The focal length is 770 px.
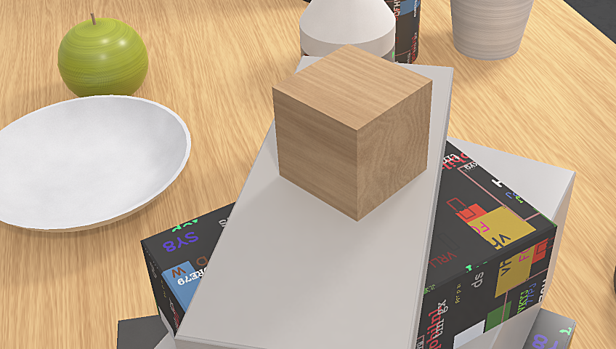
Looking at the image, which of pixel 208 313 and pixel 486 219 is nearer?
pixel 208 313

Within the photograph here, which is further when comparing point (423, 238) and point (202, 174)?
point (202, 174)

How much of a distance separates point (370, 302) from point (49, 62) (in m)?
0.586

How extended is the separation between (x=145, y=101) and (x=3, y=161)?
0.114m

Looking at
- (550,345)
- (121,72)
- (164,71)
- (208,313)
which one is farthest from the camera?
(164,71)

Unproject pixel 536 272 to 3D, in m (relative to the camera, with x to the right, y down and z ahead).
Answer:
(0.083, 0.036, 0.279)

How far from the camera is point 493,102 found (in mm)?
633

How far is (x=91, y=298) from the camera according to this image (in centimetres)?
48.4

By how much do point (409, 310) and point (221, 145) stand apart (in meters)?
0.412

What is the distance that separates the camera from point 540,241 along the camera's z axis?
26.8 cm

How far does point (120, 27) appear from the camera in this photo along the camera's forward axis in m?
0.628

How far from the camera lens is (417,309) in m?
0.212

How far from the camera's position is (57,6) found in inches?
31.83

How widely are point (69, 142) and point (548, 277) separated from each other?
1.265 ft

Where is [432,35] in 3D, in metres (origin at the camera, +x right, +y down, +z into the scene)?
(0.118, -0.131, 0.725)

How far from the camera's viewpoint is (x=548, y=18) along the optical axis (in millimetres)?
740

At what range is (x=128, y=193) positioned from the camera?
1.824 feet
